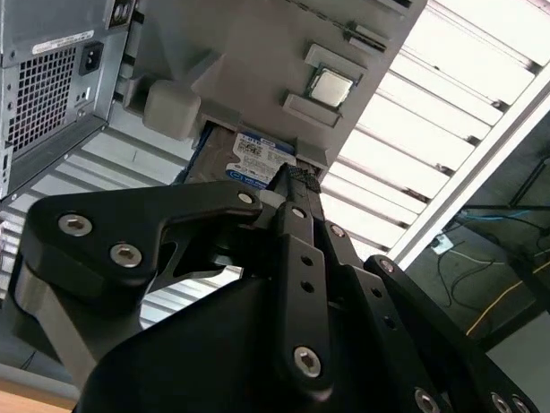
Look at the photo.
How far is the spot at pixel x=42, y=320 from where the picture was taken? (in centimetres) About 7.4 centimetres.
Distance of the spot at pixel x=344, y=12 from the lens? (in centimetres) About 30.2 centimetres.
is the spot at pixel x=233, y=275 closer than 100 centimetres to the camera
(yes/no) Yes.
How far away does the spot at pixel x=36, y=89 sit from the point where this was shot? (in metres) About 0.242 metres.
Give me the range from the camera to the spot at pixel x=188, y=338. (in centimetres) About 6.5 centimetres.
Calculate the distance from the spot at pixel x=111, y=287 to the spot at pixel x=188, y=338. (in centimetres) About 1.7 centimetres.
